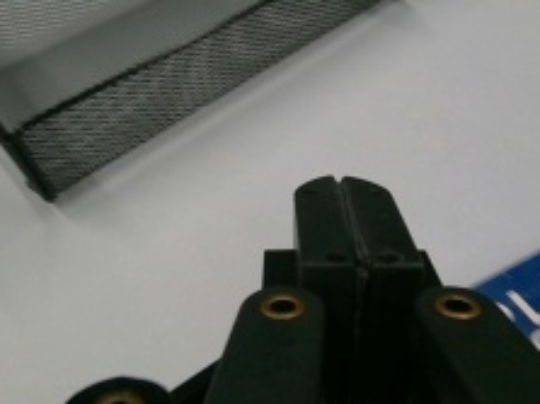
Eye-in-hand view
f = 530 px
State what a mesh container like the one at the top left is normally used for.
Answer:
Holding and organising small items
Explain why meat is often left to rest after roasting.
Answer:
Resting lets the juices settle back through the meat, so less is lost when it is carved.
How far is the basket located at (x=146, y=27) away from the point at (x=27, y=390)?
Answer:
Looks like 0.280 m.
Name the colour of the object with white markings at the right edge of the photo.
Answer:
Blue
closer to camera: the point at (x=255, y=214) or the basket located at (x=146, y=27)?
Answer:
It looks like the point at (x=255, y=214) is nearer.
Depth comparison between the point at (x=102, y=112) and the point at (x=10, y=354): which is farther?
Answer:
The point at (x=102, y=112).
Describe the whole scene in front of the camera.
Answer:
A black gripper with its jaws closed reaches in from the bottom over a pale, plain surface. A dark mesh container sits at the upper left, and part of a blue object with white markings shows at the right edge.
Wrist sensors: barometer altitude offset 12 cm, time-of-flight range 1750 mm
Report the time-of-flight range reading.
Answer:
The time-of-flight range reading is 1750 mm.
